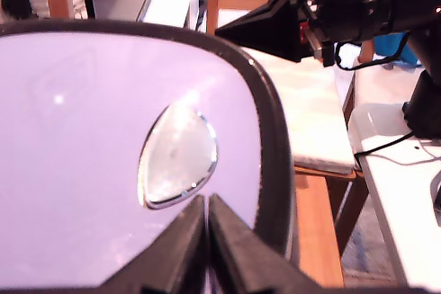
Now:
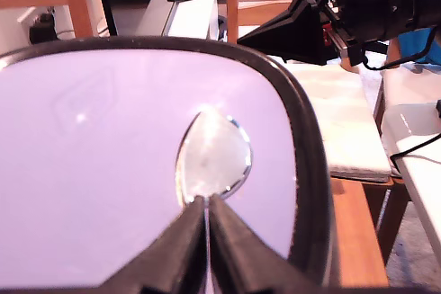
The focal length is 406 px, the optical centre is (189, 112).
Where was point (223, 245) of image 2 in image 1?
on the gripper
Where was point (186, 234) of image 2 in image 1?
on the gripper
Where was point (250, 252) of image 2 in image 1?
on the gripper
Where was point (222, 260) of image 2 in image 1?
on the gripper
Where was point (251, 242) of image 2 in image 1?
on the gripper
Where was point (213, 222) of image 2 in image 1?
on the gripper
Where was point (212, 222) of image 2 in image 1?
on the gripper
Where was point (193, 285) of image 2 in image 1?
on the gripper
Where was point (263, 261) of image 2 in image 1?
on the gripper
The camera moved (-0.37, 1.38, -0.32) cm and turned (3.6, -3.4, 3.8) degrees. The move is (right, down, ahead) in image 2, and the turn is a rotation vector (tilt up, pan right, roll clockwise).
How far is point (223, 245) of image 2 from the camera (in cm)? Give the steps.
In image 1: it moves with the camera, so can't triangulate
Estimated depth ~ 9.8 cm
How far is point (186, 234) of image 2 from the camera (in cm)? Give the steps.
In image 1: it moves with the camera, so can't triangulate
Estimated depth ~ 10.2 cm
